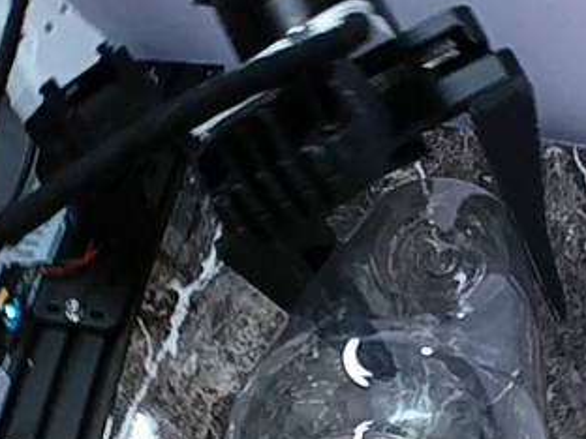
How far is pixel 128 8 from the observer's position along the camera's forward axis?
60.7cm

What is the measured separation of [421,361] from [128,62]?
12.49 inches

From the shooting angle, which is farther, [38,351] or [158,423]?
[38,351]

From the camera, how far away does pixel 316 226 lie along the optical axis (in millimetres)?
190

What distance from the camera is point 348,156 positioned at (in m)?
0.176

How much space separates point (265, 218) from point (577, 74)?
49.1 centimetres

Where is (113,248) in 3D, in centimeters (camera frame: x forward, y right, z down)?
(47.6, -13.6, 2.0)

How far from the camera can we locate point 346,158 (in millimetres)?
176

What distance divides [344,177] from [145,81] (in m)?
0.260

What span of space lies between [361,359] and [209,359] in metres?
0.303

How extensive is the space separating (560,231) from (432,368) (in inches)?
16.49

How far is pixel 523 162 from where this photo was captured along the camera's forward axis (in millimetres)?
178

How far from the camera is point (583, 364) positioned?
42.5cm

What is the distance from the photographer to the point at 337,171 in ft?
0.588

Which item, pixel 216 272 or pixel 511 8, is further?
pixel 511 8

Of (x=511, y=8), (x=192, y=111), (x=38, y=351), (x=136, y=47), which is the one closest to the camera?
(x=192, y=111)

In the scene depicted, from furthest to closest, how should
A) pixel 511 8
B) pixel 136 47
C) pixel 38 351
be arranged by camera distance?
1. pixel 136 47
2. pixel 511 8
3. pixel 38 351

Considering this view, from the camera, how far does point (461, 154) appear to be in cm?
56.2

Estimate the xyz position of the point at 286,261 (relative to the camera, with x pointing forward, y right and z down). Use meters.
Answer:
(0.198, -0.002, 0.013)

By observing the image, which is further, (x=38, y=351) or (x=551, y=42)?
(x=551, y=42)

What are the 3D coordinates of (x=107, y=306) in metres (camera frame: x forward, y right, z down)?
(0.443, -0.132, 0.060)

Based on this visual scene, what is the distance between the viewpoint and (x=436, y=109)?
0.575ft

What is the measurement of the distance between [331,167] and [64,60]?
0.257 metres
